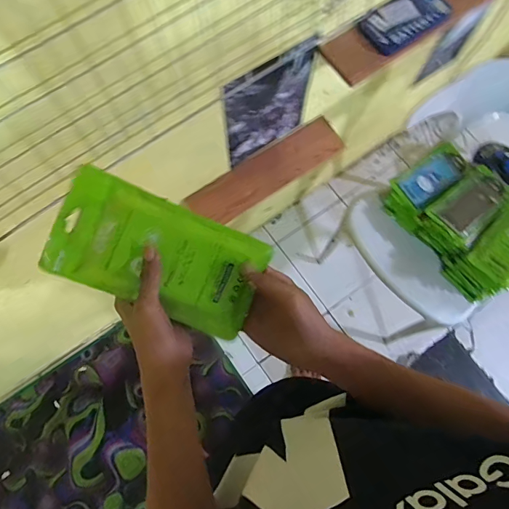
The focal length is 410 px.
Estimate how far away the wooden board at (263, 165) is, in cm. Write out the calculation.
Edge pixels: (199, 214), (333, 130)
Real span: about 37.4 cm
Span in the image = sqrt((333 - 199)^2 + (214 - 130)^2) = 158 px
Distance = focal length * real span / span in the image = 410 * 37.4 / 158 = 97.1 cm
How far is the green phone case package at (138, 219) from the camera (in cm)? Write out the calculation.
Edge pixels: (58, 214), (252, 297)
Real span: about 21.5 cm
Span in the image = sqrt((252 - 58)^2 + (297 - 214)^2) = 211 px
Distance = focal length * real span / span in the image = 410 * 21.5 / 211 = 41.8 cm
